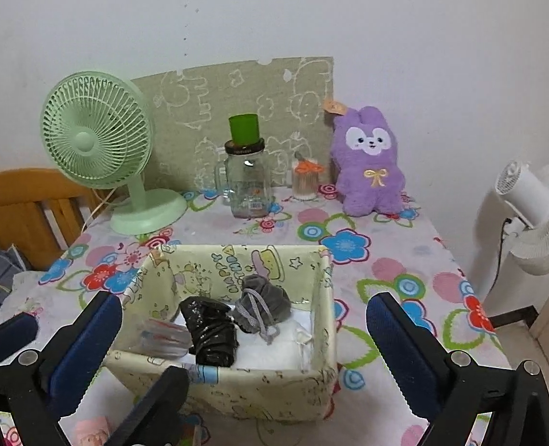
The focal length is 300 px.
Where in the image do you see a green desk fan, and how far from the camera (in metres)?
(102,140), 0.394 metres

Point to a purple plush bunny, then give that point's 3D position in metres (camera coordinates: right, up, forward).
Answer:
(371,168), at (0.179, 0.097, 0.518)

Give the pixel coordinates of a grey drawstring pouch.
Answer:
(263, 306)

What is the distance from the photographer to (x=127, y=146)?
0.41 metres

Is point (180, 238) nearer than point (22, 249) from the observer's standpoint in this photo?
Yes

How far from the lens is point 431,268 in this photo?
402mm

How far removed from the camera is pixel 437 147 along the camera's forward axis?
0.62 m

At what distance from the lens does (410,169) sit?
65.3 cm

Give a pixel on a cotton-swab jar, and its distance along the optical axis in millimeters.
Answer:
[306,180], 584 millimeters

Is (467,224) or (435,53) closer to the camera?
(435,53)

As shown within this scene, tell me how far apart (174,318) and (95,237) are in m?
0.32

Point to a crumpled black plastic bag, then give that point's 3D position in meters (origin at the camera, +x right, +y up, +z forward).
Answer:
[211, 333], at (-0.063, -0.114, 0.284)

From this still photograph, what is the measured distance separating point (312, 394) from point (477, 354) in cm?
22.5

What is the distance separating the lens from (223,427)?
0.23m

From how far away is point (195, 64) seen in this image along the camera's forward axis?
0.54 metres

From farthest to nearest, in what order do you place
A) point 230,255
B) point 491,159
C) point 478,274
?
1. point 478,274
2. point 491,159
3. point 230,255

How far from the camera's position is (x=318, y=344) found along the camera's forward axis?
24.3 cm

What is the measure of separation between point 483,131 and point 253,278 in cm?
68.6

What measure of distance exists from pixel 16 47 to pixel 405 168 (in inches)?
42.63

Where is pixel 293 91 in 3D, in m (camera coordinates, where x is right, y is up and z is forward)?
(0.043, 0.272, 0.573)

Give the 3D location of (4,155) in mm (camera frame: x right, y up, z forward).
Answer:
(-850, 205, 626)

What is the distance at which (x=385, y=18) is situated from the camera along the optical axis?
47.6cm

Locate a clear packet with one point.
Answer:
(159, 335)
